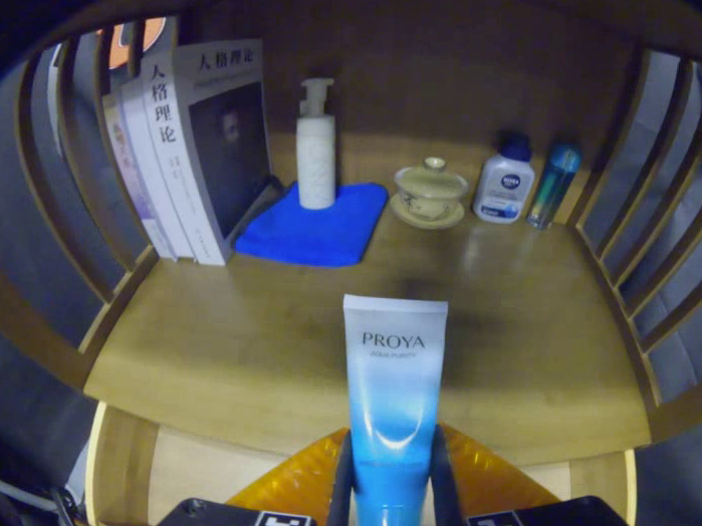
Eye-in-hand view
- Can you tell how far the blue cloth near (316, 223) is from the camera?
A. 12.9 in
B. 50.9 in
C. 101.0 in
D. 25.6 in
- A. 12.9 in
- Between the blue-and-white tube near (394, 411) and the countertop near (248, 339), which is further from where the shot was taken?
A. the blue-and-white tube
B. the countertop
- B. the countertop
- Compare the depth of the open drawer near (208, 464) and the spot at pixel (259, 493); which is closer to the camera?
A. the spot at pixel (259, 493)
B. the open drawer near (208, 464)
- A. the spot at pixel (259, 493)
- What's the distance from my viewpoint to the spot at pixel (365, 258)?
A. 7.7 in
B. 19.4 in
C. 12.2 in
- C. 12.2 in
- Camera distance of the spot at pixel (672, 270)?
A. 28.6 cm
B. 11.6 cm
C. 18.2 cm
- C. 18.2 cm
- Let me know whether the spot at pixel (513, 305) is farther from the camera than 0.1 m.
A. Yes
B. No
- A. Yes
